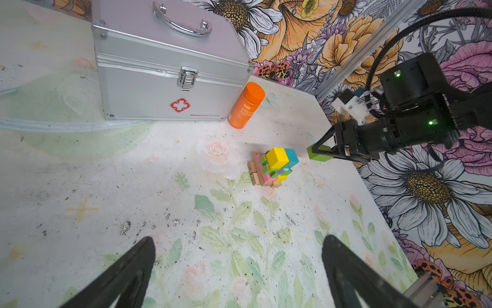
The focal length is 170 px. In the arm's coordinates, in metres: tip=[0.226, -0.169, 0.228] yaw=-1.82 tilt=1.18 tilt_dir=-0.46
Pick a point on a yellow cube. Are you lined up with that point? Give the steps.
Yellow cube: at (277, 158)
Spot straight below the gripper: (168, 277)
Gap right in the picture ≈ 0.149 m
Gap up in the picture ≈ 0.177 m
Picture right, in the arm's axes = (cos(yaw), sin(yaw)) = (cos(-1.82), sin(-1.82)) = (-0.247, -0.969)
Picture up, in the arm's axes = (-sin(yaw), cos(yaw)) = (0.969, -0.247)
Move = gap right * picture right + gap up * picture up = 0.149 * (-0.247, -0.969) + 0.177 * (0.969, -0.247) = (0.135, -0.188) m
New position = tip + move = (0.226, -0.169) + (0.135, -0.188) = (0.361, -0.357) m
Length of the move = sqrt(0.135^2 + (-0.188)^2) = 0.231 m
Lined up (within 0.02 m)? 0.231 >= 0.02, so no
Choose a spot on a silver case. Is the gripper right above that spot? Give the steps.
Silver case: at (144, 53)
Spot straight below the gripper: (168, 277)
Gap right in the picture ≈ -0.113 m
Gap up in the picture ≈ 0.234 m
Picture right, in the arm's axes = (cos(yaw), sin(yaw)) = (cos(-1.82), sin(-1.82)) = (-0.247, -0.969)
Picture up, in the arm's axes = (-sin(yaw), cos(yaw)) = (0.969, -0.247)
Move = gap right * picture right + gap up * picture up = -0.113 * (-0.247, -0.969) + 0.234 * (0.969, -0.247) = (0.255, 0.052) m
New position = tip + move = (0.226, -0.169) + (0.255, 0.052) = (0.481, -0.117) m
Length of the move = sqrt(0.255^2 + 0.052^2) = 0.260 m
Lined up (within 0.02 m)? 0.260 >= 0.02, so no
